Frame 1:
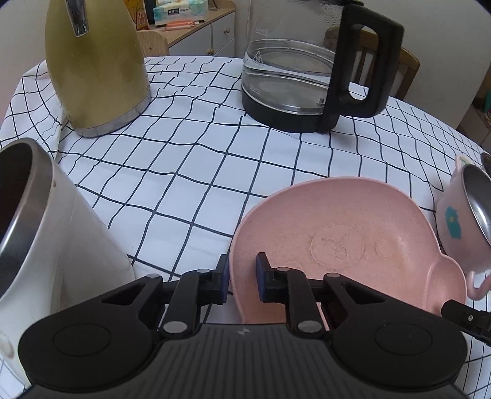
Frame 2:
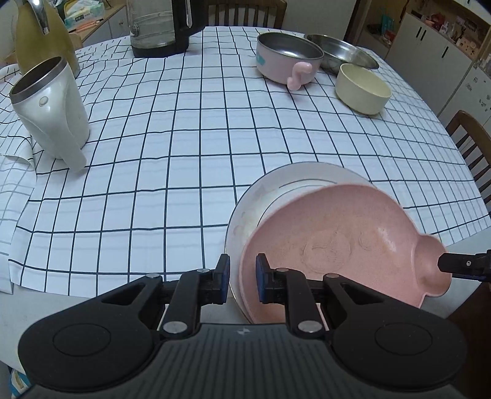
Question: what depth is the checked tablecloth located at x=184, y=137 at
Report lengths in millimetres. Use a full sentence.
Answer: The camera is separated from the checked tablecloth located at x=184, y=137 by 291 mm.

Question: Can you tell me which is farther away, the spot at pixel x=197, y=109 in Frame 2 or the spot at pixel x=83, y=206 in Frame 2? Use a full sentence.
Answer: In terms of distance to the camera, between the spot at pixel x=197, y=109 in Frame 2 and the spot at pixel x=83, y=206 in Frame 2 the larger belongs to the spot at pixel x=197, y=109 in Frame 2.

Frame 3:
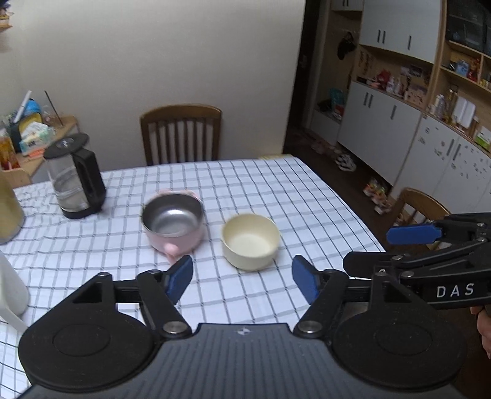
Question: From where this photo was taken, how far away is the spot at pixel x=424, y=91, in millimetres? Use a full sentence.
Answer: The distance from the camera to the spot at pixel x=424, y=91 comes out to 1420 mm.

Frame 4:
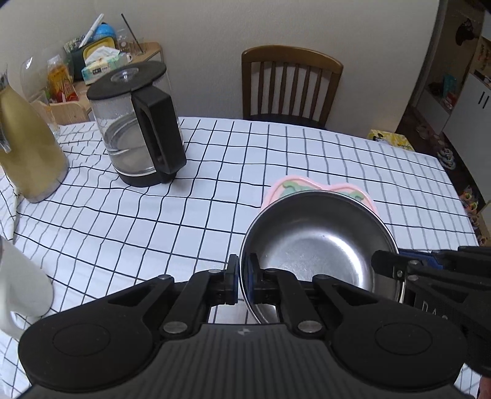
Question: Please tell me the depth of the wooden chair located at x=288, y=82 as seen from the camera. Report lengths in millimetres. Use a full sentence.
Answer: From the viewpoint of this photo, the wooden chair located at x=288, y=82 is 968 mm away.

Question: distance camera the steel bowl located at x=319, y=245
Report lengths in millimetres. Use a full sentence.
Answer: The steel bowl located at x=319, y=245 sits 187 mm from the camera.

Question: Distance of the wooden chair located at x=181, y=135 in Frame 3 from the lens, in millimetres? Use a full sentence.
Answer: The distance from the camera to the wooden chair located at x=181, y=135 in Frame 3 comes out to 1267 mm.

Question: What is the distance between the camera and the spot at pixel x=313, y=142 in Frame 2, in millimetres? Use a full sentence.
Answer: Looking through the camera, the spot at pixel x=313, y=142 in Frame 2 is about 311 mm away.

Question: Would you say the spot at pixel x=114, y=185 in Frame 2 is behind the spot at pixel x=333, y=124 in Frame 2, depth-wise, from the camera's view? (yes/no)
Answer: no

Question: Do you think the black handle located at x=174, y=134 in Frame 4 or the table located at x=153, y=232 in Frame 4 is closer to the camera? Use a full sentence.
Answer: Of the black handle located at x=174, y=134 in Frame 4 and the table located at x=153, y=232 in Frame 4, the one in front from the camera's view is the black handle.

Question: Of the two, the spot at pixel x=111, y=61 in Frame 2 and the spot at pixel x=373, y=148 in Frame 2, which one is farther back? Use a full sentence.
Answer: Of the pair the spot at pixel x=111, y=61 in Frame 2 and the spot at pixel x=373, y=148 in Frame 2, the one farther out is the spot at pixel x=111, y=61 in Frame 2.

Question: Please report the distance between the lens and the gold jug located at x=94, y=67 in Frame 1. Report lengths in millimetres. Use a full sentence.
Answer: From where the picture was taken, the gold jug located at x=94, y=67 in Frame 1 is about 197 mm away.

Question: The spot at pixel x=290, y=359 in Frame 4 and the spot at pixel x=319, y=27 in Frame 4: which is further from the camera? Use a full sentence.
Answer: From the camera's viewpoint, the farther of the spot at pixel x=290, y=359 in Frame 4 and the spot at pixel x=319, y=27 in Frame 4 is the spot at pixel x=319, y=27 in Frame 4.

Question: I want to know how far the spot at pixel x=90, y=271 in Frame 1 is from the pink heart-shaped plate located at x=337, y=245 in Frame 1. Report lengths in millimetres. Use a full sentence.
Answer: The vector from the spot at pixel x=90, y=271 in Frame 1 to the pink heart-shaped plate located at x=337, y=245 in Frame 1 has a length of 180 mm.

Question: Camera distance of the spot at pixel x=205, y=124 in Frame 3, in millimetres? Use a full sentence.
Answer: Looking through the camera, the spot at pixel x=205, y=124 in Frame 3 is about 1254 mm away.

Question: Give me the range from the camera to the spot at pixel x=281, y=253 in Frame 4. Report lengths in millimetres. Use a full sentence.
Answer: Measured from the camera, the spot at pixel x=281, y=253 in Frame 4 is 184 mm away.

